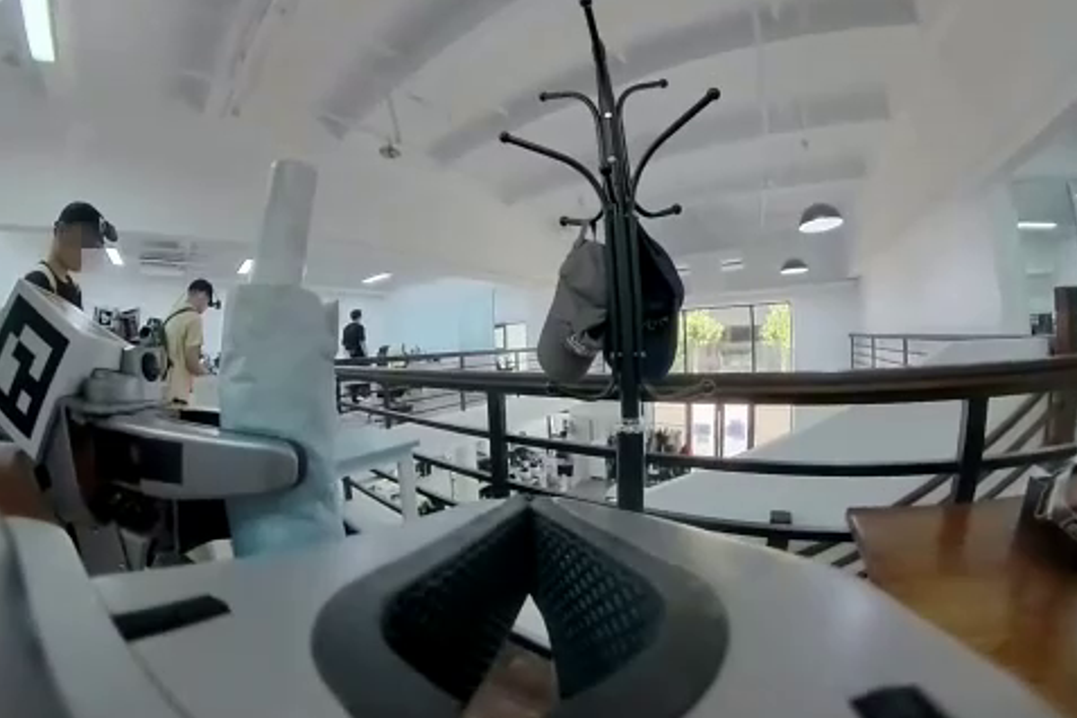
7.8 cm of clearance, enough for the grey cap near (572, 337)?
No.
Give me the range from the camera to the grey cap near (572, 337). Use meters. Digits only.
0.606
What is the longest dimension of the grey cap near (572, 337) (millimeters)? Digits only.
265
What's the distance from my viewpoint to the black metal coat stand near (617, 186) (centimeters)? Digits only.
56.4
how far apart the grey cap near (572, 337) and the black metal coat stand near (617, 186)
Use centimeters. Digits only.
28.2
